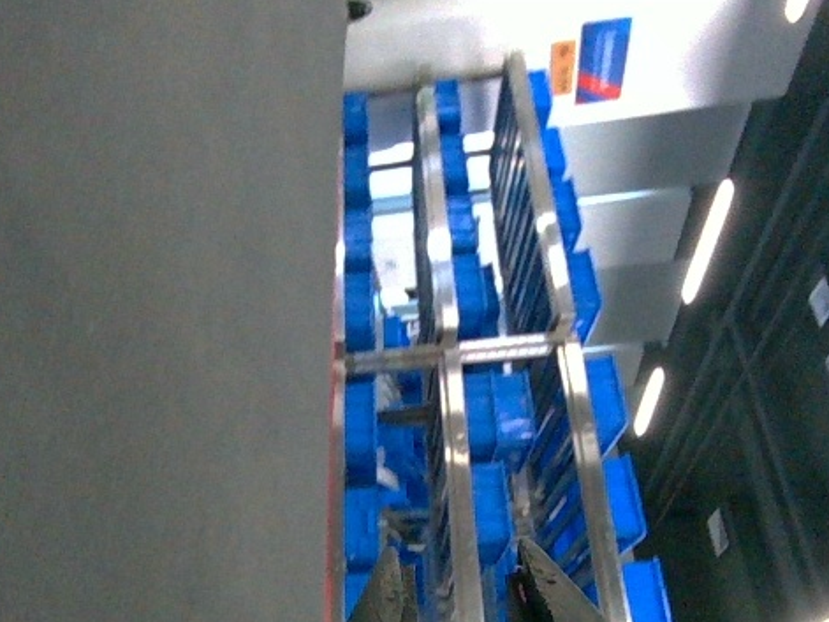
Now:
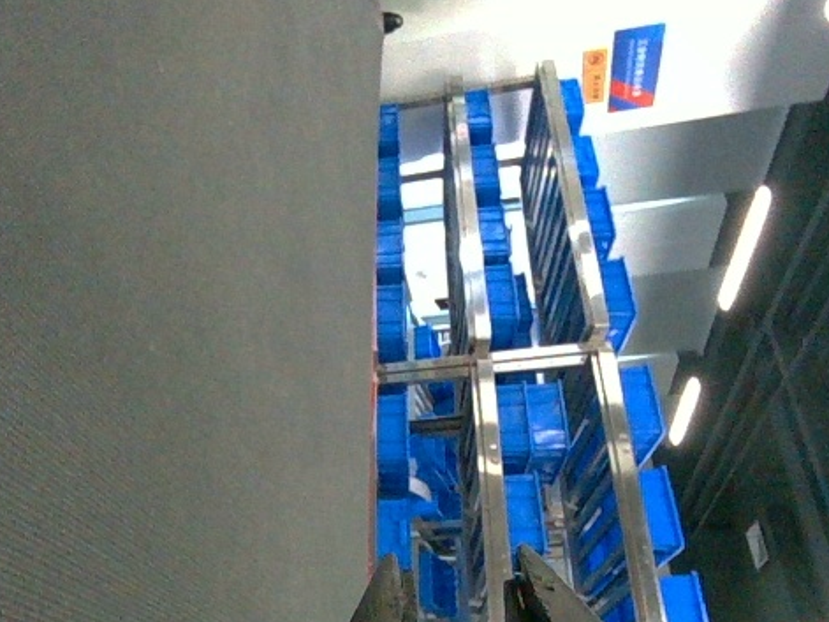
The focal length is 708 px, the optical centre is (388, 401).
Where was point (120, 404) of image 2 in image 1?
[59, 392]
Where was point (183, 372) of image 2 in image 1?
[129, 360]
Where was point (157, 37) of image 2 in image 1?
[100, 16]
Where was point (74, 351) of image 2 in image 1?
[8, 338]
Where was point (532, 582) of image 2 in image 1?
on the gripper
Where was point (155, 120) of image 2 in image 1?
[98, 102]
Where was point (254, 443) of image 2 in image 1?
[206, 432]
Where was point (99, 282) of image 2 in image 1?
[35, 267]
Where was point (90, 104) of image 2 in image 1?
[25, 84]
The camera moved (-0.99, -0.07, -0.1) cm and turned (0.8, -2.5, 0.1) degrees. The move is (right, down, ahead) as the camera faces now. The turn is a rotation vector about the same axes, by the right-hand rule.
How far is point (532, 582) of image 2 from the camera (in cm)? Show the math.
Same point in image 1: it moves with the camera, so can't triangulate
Estimated depth ≈ 8.9 cm
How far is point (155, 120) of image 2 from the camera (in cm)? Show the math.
Same point in image 1: (98, 102)
Lens distortion: small
With the camera's turn undone = (98, 102) rotated by (-0.8, 2.5, -0.1) degrees = (134, 119)
Shift in x = 134 - 155 = -21 px
Pixels from centre = 134 - 388 = -254 px
Depth = (focal length · move right - pixels from centre · move ahead) / shift = (708 · (-0.99) - (-254) · (-0.1)) / (-21) = (-700.92 - 25.4) / (-21) = -726.32 / (-21) = 34.6 cm
